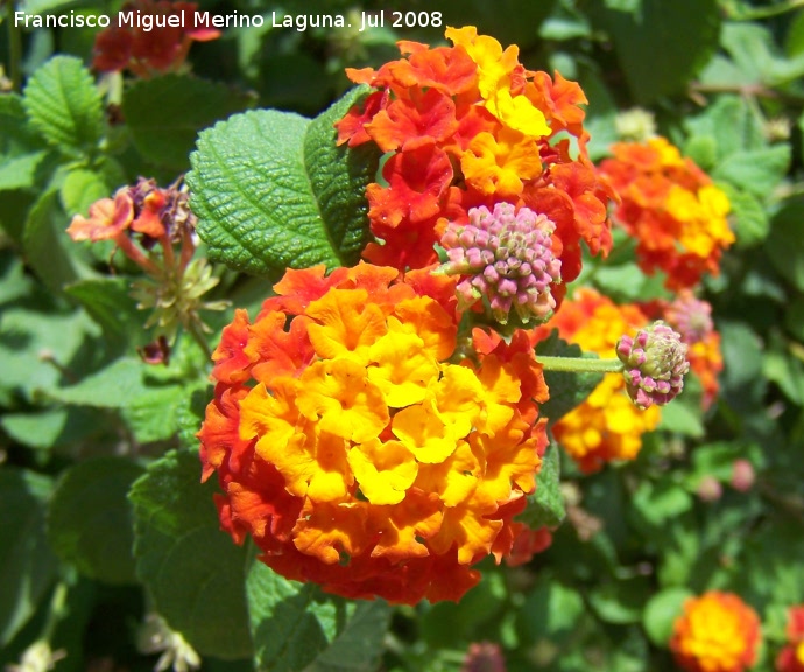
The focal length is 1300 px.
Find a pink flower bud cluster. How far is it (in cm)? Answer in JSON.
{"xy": [505, 261], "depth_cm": 12.6}
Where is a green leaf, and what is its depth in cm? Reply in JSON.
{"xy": [190, 557], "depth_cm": 16.0}
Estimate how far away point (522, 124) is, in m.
0.13
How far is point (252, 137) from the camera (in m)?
0.15
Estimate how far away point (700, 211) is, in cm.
19.3
